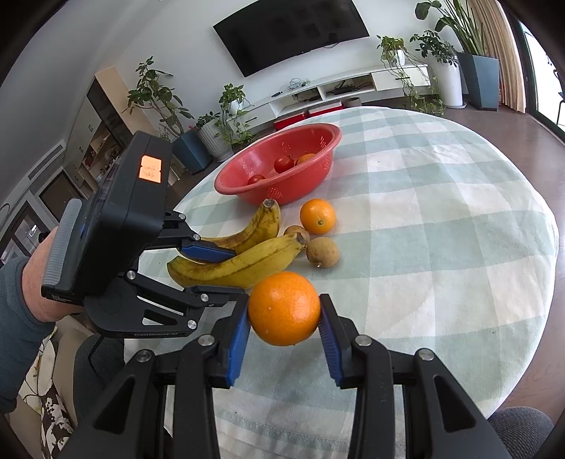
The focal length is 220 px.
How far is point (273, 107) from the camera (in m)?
1.794
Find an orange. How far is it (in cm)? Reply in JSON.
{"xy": [283, 309], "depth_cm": 9.7}
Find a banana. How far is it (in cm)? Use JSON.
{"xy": [269, 257], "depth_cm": 18.5}
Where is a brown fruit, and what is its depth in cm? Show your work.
Location: (322, 252)
Edge pixels: (306, 254), (338, 250)
Span in the image = sqrt((338 - 306)**2 + (254 - 250)**2) = 32 px
Actual span ~ 2.8 cm
Depth = focal length * actual span / span in the image = 220 * 2.8 / 32 = 19.2 cm
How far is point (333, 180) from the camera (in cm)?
27.8
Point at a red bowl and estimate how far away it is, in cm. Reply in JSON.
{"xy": [287, 187], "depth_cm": 24.4}
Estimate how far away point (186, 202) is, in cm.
46.9
